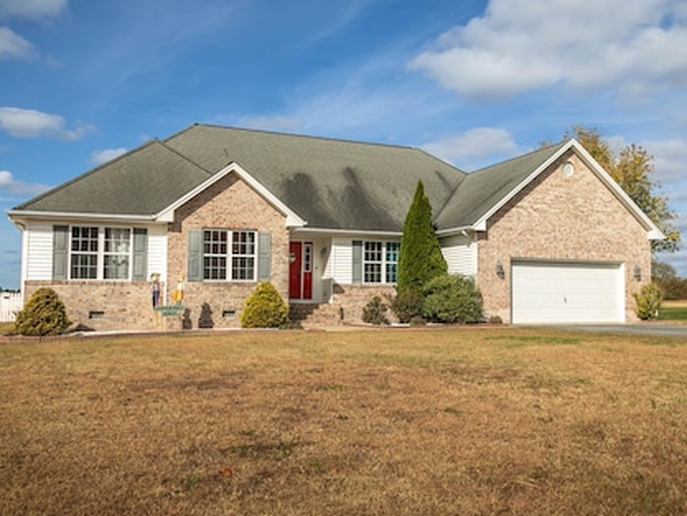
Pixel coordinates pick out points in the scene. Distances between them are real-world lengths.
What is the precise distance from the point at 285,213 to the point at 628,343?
39.6 feet

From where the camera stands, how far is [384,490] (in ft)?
15.5

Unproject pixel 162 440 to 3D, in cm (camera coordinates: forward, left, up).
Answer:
(628, 166, -169)

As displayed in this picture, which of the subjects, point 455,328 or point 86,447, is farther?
point 455,328

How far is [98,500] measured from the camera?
4.71m

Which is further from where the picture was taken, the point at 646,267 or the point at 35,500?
the point at 646,267

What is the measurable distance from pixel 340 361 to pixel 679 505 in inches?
312

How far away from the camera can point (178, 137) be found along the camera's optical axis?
2704 cm

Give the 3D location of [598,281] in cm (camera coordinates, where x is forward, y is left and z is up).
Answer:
(2491, -1009, -92)

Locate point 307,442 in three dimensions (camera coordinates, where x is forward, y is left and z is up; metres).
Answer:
(6.11, 0.32, -1.70)

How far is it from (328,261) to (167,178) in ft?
20.7

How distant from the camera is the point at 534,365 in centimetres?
1097

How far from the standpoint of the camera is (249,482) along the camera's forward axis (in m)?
5.04

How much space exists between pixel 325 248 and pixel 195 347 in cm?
1048

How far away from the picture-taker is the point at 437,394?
8311mm

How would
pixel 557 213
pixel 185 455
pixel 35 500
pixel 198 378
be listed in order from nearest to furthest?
1. pixel 35 500
2. pixel 185 455
3. pixel 198 378
4. pixel 557 213

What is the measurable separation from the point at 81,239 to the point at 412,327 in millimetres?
10771

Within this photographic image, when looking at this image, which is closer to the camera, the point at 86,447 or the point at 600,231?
the point at 86,447

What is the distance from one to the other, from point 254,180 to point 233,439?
1641cm

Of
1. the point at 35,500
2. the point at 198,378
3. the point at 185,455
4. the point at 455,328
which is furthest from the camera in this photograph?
the point at 455,328

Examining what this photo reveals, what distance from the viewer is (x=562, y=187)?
24.3 metres

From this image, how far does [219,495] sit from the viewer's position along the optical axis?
4.77m

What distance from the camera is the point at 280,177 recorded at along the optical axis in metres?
25.9
